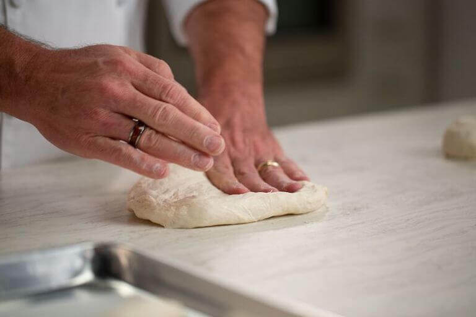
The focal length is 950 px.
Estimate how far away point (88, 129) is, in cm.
80.1
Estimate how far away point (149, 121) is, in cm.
79.8
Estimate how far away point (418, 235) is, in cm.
76.5
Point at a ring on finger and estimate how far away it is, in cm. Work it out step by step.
Location: (136, 132)
Endpoints: (132, 145), (141, 121)
Apparent span = sqrt((141 - 132)**2 + (145 - 121)**2) = 26 px
Actual span ~ 2.2 cm
Depth = focal length * actual span / apparent span = 950 * 2.2 / 26 = 80.4 cm
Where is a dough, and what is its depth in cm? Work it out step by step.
Location: (211, 201)
Endpoints: (127, 199), (323, 203)
Apparent span = sqrt((323 - 127)**2 + (203 - 199)**2) = 196 px
Actual span ~ 16.9 cm
Depth = focal length * actual span / apparent span = 950 * 16.9 / 196 = 81.9 cm
